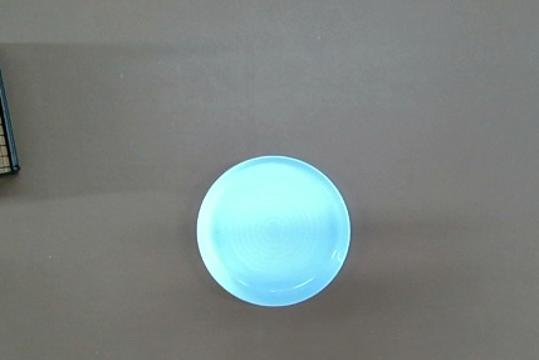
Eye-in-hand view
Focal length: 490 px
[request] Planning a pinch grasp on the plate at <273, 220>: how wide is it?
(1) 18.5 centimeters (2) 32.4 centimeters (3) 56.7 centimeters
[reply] (1) 18.5 centimeters
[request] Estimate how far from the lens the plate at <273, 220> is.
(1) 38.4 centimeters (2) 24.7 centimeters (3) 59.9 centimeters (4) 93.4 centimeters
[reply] (3) 59.9 centimeters
